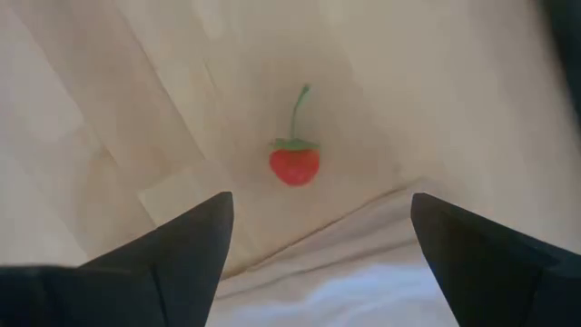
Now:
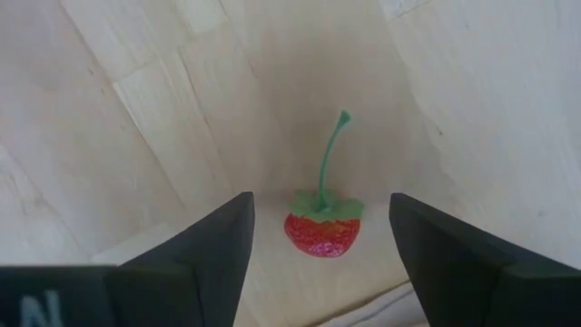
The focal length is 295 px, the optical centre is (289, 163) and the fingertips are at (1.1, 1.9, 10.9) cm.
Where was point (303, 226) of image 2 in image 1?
[280, 156]
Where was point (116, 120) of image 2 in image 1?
[157, 95]
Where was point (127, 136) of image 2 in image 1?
[164, 105]
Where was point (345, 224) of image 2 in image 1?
[310, 153]
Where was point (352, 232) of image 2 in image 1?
[315, 162]
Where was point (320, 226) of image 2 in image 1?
[292, 154]
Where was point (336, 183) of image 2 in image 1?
[305, 136]
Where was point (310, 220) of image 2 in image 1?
[285, 150]
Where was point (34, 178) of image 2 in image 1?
[102, 137]
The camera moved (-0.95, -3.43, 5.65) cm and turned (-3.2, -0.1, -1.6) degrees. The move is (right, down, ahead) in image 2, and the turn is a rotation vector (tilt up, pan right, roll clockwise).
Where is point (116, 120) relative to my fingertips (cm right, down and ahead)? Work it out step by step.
In image 1: (157, 95)
Lens distortion: small
Corrected for the turn = (157, 95) rotated by (3.2, 0.1, 1.6) degrees = (158, 74)
Parallax in y = 74 - 120 = -46 px
Pixels from centre = 74 - 163 = -89 px
Depth = (focal length * move down - pixels from centre * move ahead) / parallax = (295 * (-3.43) - (-89) * 5.65) / (-46) = (-1011.85 - (-502.85)) / (-46) = -509 / (-46) = 11.1 cm
Right of the camera = (x - centre x) * depth / focal length = (116 - 289) * 11.1 / 295 = -6.5 cm
Down from the camera = (y - centre y) * depth / focal length = (120 - 163) * 11.1 / 295 = -1.6 cm
Offset = (right, down, depth) - fingertips = (-6.5, -1.6, 11.1) - (1.1, 1.9, 10.9) = (-7.6, -3.5, 0.2) cm
Would the fingertips close on that exact spot? no
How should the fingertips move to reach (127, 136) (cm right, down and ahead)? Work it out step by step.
In image 1: (164, 105)
Lens distortion: small
Corrected for the turn = (164, 105) rotated by (3.2, 0.1, 1.6) degrees = (165, 84)
Parallax in y = 84 - 136 = -52 px
Pixels from centre = 84 - 163 = -79 px
Depth = (focal length * move down - pixels from centre * move ahead) / parallax = (295 * (-3.43) - (-79) * 5.65) / (-52) = (-1011.85 - (-446.35)) / (-52) = -565.5 / (-52) = 10.9 cm
Right of the camera = (x - centre x) * depth / focal length = (127 - 289) * 10.9 / 295 = -6.0 cm
Down from the camera = (y - centre y) * depth / focal length = (136 - 163) * 10.9 / 295 = -1.0 cm
Offset = (right, down, depth) - fingertips = (-6.0, -1.0, 10.9) - (1.1, 1.9, 10.9) = (-7.1, -2.9, 0.0) cm
Would the fingertips close on that exact spot? no
